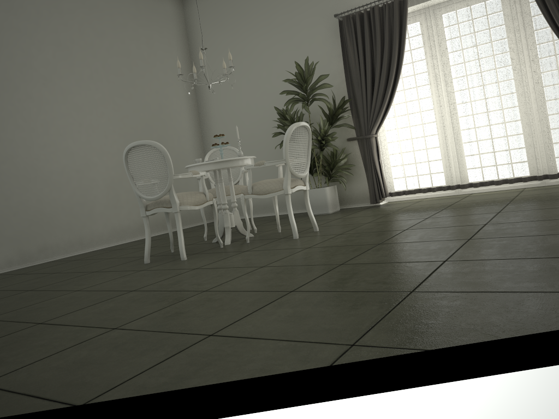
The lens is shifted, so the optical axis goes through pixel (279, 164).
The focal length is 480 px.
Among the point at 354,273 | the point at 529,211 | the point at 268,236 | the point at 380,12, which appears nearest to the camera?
the point at 354,273

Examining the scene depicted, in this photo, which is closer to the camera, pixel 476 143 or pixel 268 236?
pixel 268 236

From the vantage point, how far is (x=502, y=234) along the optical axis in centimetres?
309

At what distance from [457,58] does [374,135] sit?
1.37 m

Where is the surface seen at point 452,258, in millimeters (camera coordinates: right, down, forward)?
(936, 513, 2602)

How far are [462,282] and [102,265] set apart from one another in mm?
3518

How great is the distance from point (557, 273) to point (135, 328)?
1842 mm

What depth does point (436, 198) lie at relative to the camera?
6211 millimetres

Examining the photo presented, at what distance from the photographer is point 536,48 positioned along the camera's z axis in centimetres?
541

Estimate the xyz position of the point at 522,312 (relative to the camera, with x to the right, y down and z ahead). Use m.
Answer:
(0.82, 0.50, 1.63)

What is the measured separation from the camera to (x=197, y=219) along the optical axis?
7.89m

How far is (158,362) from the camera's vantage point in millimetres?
1680

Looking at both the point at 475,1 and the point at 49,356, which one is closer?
the point at 49,356

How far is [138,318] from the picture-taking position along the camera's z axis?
233 cm

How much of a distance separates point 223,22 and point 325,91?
87.7 inches

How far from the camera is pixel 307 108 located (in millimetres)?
6106

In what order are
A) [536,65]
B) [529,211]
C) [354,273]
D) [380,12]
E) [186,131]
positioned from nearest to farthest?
[354,273] → [529,211] → [536,65] → [380,12] → [186,131]

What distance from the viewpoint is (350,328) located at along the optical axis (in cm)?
173

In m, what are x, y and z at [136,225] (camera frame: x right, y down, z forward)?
(-2.04, 0.87, 6.85)

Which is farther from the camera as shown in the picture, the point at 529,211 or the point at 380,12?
the point at 380,12

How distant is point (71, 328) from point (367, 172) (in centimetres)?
474

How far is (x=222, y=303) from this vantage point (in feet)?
7.85

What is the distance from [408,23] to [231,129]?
3.24 metres
